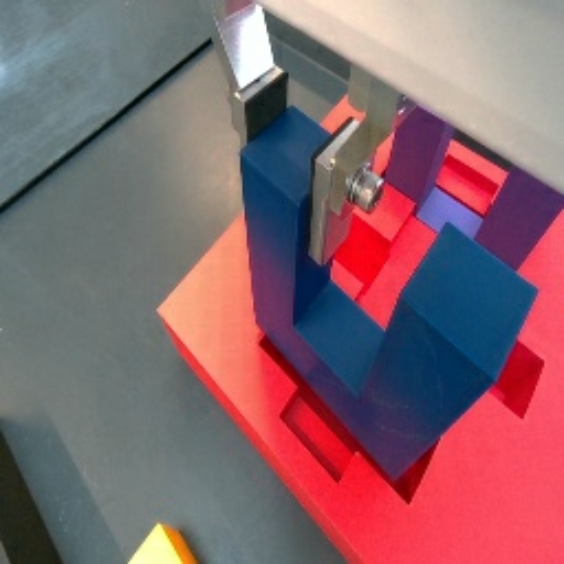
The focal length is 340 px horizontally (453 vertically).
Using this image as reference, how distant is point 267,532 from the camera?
217 millimetres

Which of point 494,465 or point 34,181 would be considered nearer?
point 494,465

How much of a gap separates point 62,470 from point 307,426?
175mm

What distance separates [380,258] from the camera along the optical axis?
0.26m

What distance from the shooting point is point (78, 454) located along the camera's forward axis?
0.24 meters

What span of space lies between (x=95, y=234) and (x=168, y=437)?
168 mm

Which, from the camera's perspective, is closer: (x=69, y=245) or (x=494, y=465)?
(x=494, y=465)

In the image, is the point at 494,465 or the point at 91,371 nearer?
the point at 494,465

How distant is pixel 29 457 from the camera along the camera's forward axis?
24.2 cm

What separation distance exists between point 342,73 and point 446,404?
0.35 meters

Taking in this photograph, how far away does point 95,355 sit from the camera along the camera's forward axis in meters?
0.27

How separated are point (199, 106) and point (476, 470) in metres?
0.36

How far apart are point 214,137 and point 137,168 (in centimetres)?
8.3

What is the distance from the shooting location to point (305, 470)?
180mm

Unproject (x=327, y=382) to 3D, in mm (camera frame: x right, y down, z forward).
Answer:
(27, 40, 183)

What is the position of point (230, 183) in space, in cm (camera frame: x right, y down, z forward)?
(-4.5, -7.2, 33.8)

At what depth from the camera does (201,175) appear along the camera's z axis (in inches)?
13.59

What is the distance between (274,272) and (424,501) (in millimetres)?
115

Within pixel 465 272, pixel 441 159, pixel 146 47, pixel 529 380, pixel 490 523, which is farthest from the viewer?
pixel 146 47

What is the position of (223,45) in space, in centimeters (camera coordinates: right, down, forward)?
(-1.8, -6.3, 12.1)

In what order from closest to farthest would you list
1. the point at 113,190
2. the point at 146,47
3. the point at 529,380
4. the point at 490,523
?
the point at 490,523, the point at 529,380, the point at 113,190, the point at 146,47

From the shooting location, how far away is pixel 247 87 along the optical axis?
0.13m

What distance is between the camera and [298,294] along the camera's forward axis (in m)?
0.17
